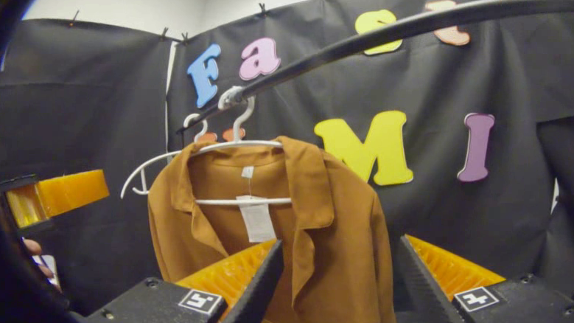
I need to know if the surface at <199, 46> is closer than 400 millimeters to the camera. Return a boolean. false
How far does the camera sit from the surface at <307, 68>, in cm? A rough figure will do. The camera is 21 centimeters from the surface at <307, 68>.
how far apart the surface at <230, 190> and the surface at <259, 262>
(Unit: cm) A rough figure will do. That's roughly 24 centimeters.
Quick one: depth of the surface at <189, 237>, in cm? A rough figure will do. It's roughly 34 centimeters from the lens.
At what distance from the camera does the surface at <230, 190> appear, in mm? Around 353 millimeters.
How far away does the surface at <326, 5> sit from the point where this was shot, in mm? About 841 millimeters.
